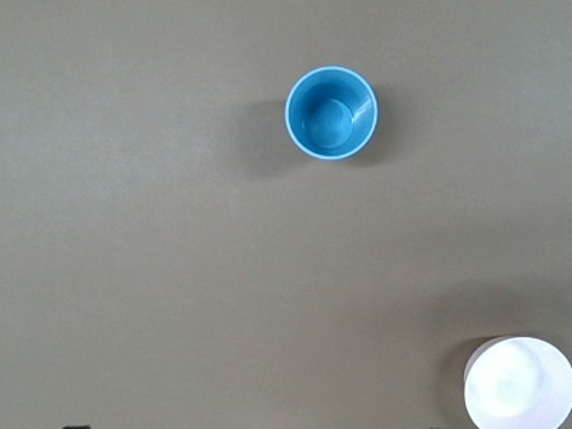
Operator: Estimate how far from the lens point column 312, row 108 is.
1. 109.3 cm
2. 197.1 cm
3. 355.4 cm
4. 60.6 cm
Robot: 4. 60.6 cm
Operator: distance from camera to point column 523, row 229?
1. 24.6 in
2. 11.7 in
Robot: 1. 24.6 in
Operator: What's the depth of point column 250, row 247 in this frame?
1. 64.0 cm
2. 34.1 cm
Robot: 1. 64.0 cm
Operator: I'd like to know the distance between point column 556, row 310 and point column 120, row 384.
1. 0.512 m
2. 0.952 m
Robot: 1. 0.512 m
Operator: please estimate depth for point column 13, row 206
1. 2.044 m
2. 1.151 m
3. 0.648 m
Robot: 3. 0.648 m
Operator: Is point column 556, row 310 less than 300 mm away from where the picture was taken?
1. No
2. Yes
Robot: 1. No
